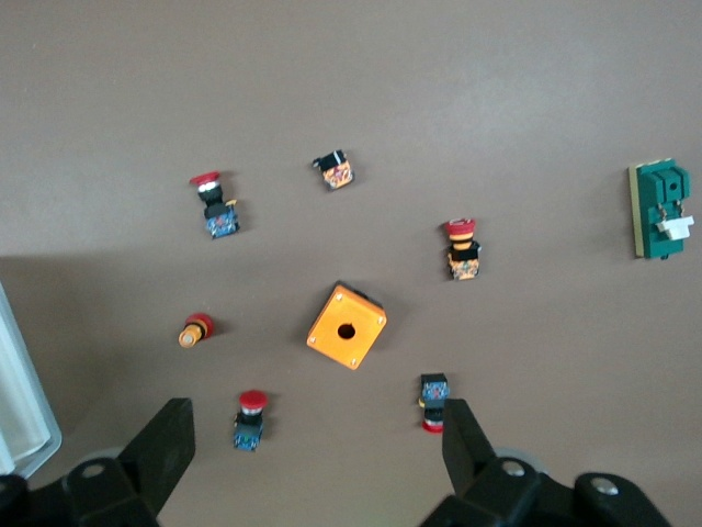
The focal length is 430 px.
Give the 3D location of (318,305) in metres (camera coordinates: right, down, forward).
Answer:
(-0.048, 0.051, 0.578)

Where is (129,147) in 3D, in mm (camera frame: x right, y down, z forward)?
(-282, -151, 530)

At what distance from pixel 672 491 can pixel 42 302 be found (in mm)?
967

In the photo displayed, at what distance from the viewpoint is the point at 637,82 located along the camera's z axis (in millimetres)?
523

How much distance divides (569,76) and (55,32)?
0.622 m

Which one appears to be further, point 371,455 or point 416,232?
point 371,455

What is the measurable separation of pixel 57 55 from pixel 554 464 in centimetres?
87.2

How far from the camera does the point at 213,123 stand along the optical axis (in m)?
0.525

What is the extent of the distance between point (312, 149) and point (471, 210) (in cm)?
21.9

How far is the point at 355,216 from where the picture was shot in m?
0.553

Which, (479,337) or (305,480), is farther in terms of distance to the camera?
(305,480)

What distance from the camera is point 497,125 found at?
531mm

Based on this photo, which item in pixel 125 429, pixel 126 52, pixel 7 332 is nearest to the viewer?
pixel 126 52

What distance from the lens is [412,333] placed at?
589 millimetres

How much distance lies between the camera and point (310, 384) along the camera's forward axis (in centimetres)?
60.4

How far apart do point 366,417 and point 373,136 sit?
0.391 m

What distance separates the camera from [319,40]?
0.506m

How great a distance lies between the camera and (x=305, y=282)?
571mm

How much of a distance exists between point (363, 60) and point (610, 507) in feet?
1.706

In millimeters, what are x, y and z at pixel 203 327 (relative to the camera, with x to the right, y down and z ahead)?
(-200, 79, 562)

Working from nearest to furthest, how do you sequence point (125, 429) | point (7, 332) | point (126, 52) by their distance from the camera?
1. point (126, 52)
2. point (7, 332)
3. point (125, 429)

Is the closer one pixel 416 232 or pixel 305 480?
pixel 416 232

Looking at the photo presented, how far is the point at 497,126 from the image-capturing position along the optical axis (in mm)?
531
